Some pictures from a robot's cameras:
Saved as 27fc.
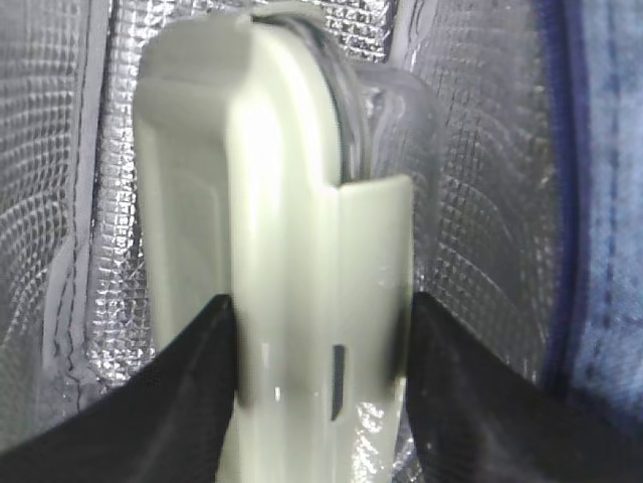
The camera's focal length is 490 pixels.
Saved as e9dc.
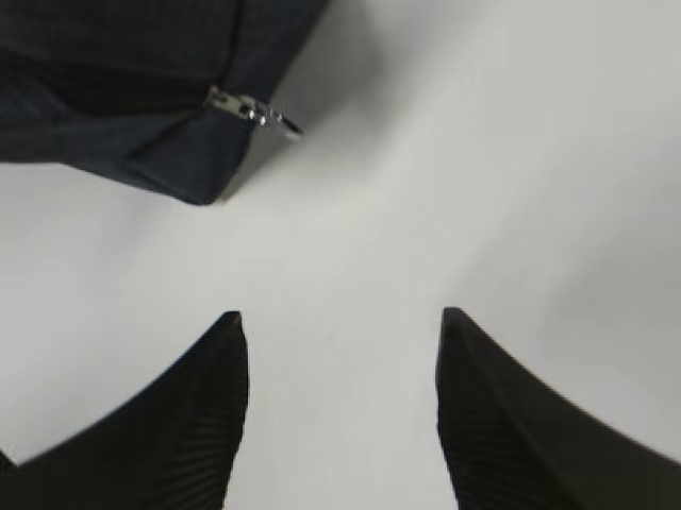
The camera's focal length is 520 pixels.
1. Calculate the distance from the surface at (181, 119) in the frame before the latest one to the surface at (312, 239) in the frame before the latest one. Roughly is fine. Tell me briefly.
About 5 cm apart.
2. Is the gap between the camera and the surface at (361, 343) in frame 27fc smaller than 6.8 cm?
No
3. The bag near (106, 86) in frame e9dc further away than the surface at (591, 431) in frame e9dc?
Yes
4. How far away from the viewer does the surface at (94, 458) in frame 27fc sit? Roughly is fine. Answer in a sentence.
It's roughly 6 cm from the lens.
